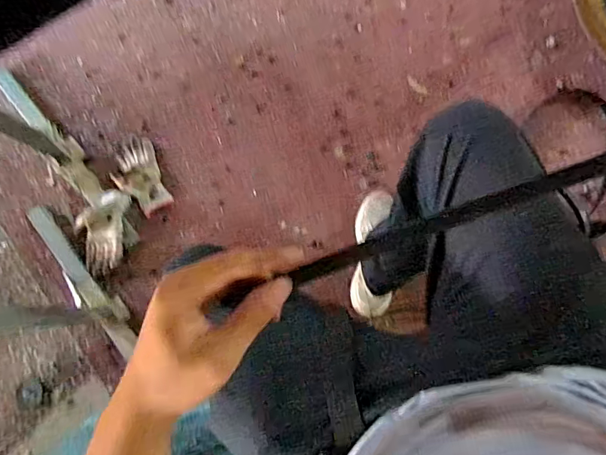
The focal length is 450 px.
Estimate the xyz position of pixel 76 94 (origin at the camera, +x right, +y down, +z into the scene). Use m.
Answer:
(-0.593, -0.348, 1.191)

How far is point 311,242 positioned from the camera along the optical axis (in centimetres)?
107.6

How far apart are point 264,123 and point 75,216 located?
1.689 feet

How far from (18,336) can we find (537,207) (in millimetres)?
1137

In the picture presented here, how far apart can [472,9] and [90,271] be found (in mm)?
1172

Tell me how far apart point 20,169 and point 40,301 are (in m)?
0.334

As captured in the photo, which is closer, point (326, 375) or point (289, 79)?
point (326, 375)

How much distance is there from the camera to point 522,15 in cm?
116.2

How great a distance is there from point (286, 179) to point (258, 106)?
20.7cm

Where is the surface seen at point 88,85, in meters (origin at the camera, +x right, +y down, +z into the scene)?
(-0.560, -0.372, 1.190)

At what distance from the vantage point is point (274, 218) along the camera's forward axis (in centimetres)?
110.3

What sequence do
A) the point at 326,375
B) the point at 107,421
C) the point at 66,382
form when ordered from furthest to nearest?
the point at 66,382, the point at 326,375, the point at 107,421

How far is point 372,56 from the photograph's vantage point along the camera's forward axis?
118.2 cm

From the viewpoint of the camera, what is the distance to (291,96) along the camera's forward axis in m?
1.151

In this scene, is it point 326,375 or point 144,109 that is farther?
point 144,109

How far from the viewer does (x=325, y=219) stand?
3.585 ft

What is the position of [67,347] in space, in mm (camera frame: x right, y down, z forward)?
(-551, 281, 1068)

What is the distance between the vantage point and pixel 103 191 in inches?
43.42

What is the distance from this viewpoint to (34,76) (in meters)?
1.208

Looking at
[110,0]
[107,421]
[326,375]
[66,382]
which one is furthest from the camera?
[110,0]

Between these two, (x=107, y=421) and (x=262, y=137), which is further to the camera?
(x=262, y=137)

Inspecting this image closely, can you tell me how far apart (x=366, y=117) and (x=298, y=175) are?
0.233 metres

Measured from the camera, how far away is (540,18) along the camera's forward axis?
116.0cm
